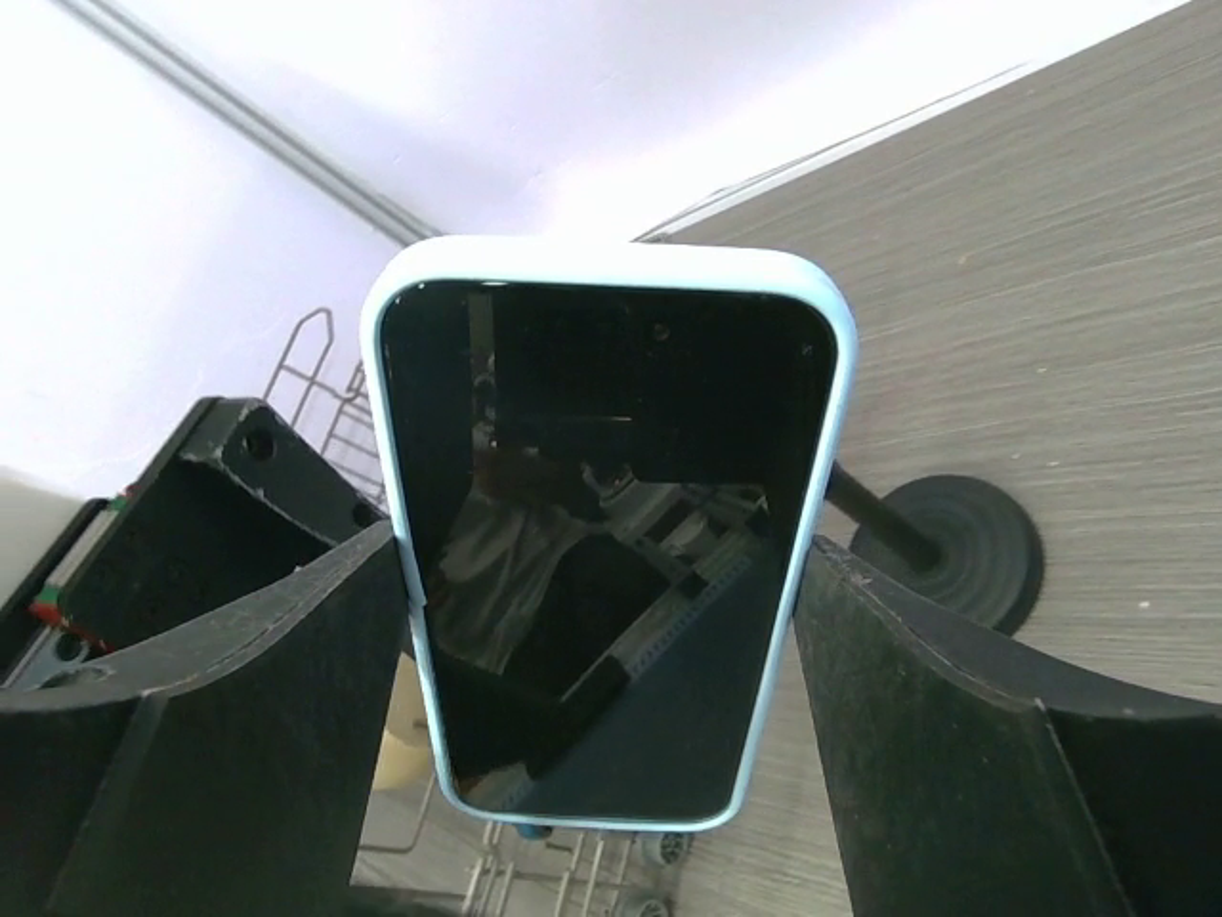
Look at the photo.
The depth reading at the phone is 12 cm.
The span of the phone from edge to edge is 7 cm.
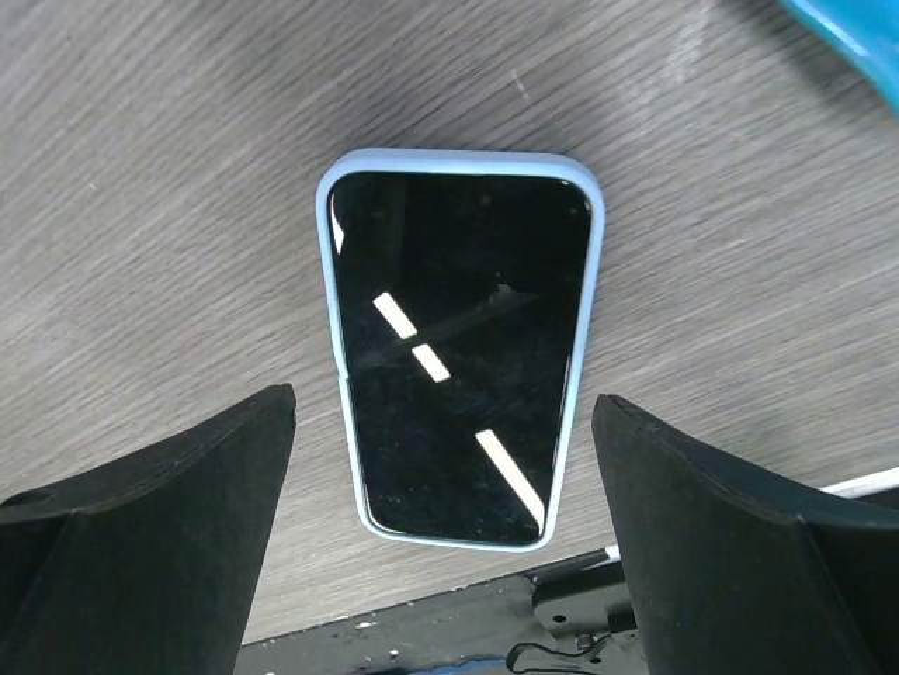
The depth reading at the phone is 15 cm.
